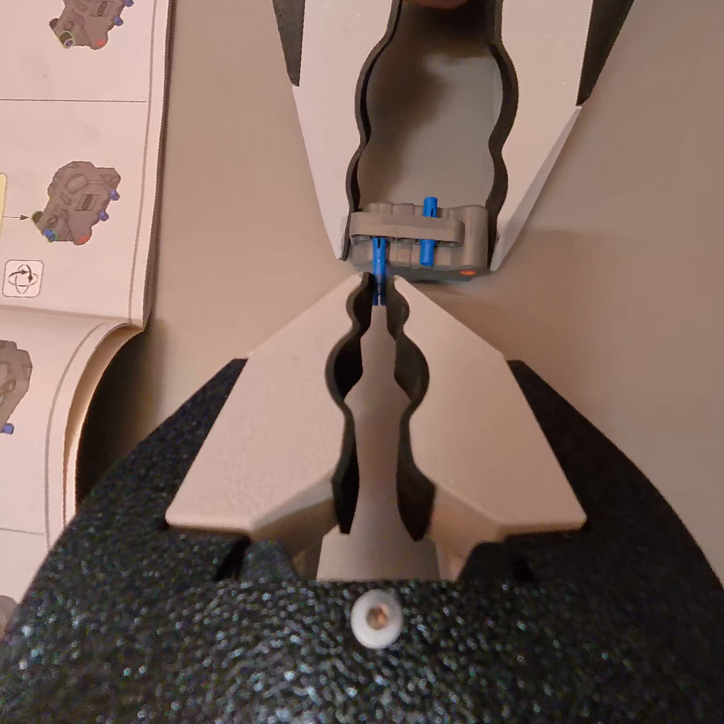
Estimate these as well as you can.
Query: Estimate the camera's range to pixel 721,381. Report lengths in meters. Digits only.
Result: 0.176
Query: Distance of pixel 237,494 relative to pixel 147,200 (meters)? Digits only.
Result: 0.166
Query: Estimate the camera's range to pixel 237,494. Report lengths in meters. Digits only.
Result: 0.071
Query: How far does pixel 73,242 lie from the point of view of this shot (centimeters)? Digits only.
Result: 18.8
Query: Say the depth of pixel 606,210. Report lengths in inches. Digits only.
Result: 7.0
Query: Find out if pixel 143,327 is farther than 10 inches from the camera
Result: no
